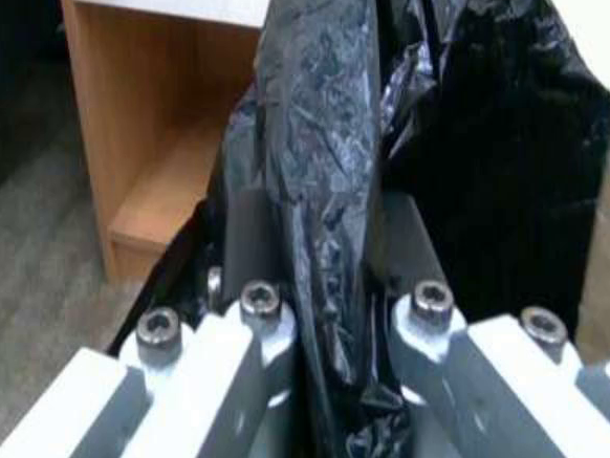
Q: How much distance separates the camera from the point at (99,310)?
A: Around 0.586 m.
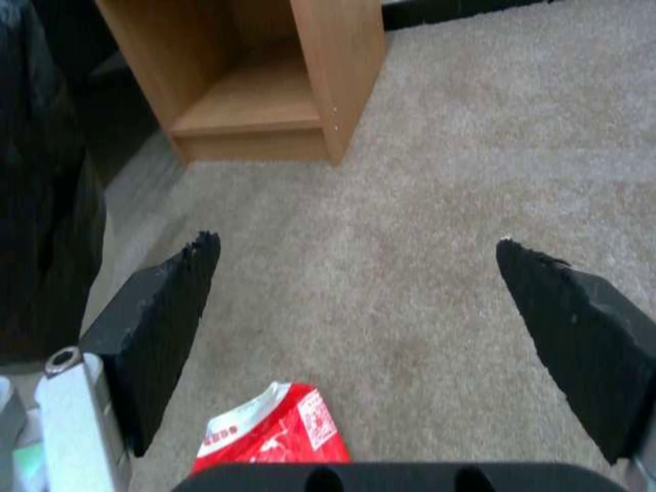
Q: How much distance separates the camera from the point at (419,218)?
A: Around 0.441 m.
